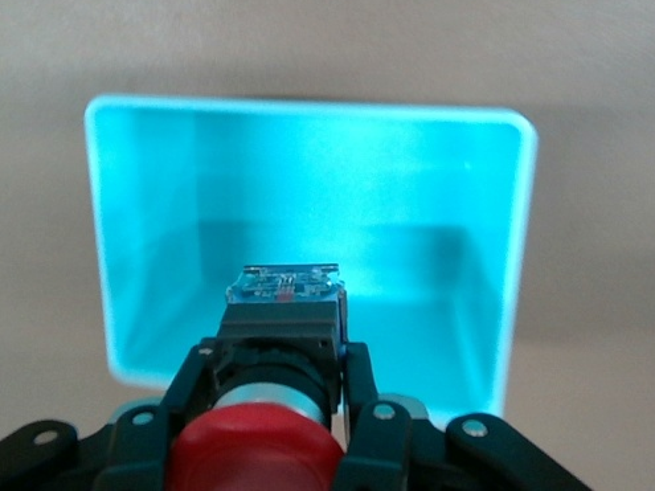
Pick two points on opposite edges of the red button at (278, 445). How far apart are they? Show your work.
Physical size ≈ 3.2 cm
Edge pixels: (174, 445), (338, 445)
Apparent size = 338 − 174 = 164 px
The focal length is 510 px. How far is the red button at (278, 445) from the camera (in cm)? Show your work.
Depth = focal length × physical size ÷ apparent size = 510 × 3.2 ÷ 164 = 10.0 cm
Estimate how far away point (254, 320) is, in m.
0.137
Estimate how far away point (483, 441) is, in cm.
10.4
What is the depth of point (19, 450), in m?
0.103
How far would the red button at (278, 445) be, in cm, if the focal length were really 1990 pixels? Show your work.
Depth = focal length × physical size ÷ apparent size = 1990 × 3.2 ÷ 164 = 38.8 cm
